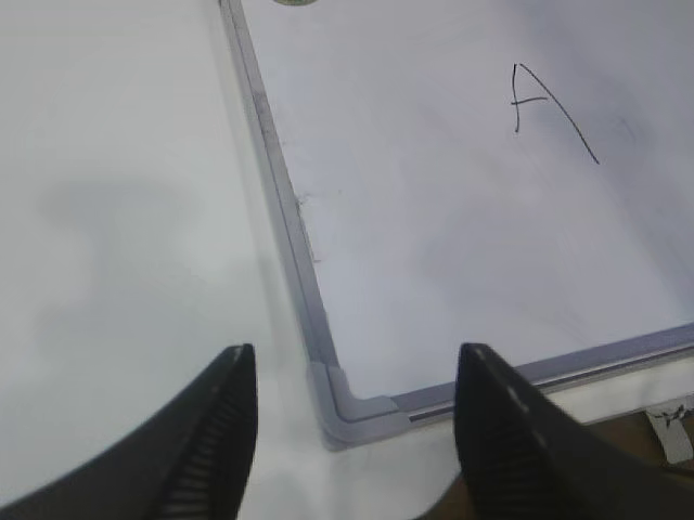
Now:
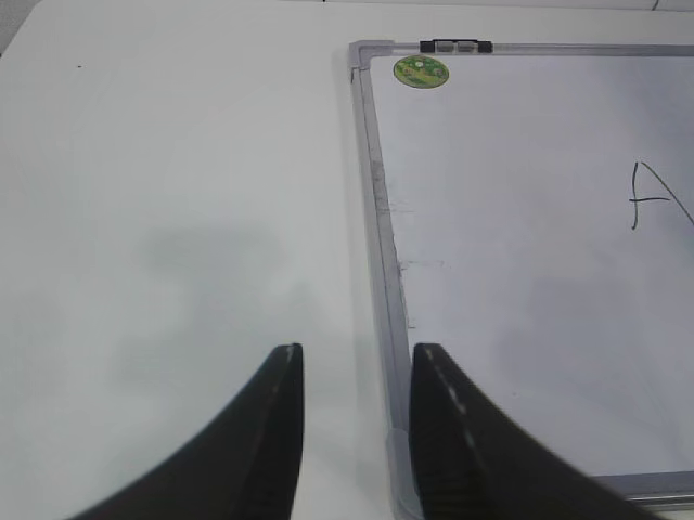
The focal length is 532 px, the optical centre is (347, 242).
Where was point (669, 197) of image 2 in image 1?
[547, 96]
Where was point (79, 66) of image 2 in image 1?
out of view
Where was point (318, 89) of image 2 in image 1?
[182, 16]
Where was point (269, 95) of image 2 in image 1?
[127, 29]
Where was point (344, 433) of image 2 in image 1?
[262, 376]
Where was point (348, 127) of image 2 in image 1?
[223, 56]
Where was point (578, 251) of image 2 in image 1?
[468, 161]
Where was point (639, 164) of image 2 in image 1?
[517, 65]
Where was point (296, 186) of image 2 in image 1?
[175, 129]
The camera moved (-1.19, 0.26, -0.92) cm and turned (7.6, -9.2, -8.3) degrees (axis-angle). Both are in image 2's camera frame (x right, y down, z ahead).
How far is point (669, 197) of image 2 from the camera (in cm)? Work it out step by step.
Match in image 1: (547, 96)
Lens distortion: small
Corrected for the turn = (547, 96) rotated by (-7.6, 9.2, 8.3) degrees = (661, 199)
Shift in x = 661 - 669 = -8 px, too small to triangulate
Depth ≈ 43.0 cm
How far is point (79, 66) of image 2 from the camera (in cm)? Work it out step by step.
Match in image 1: out of view, so can't triangulate
Depth ≈ 51.5 cm
